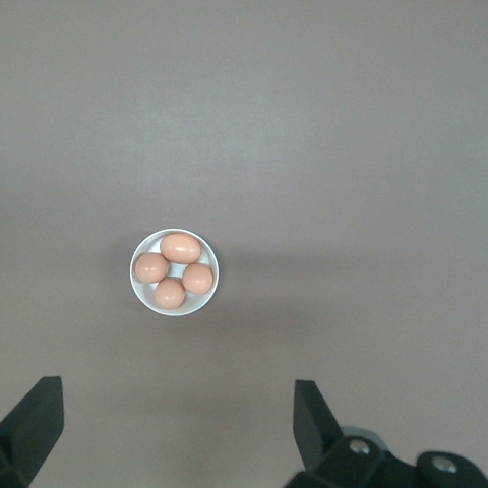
From the tips of the fingers, how far is it to the bowl at pixel (174,271) (mm)?

Something like 407 mm.

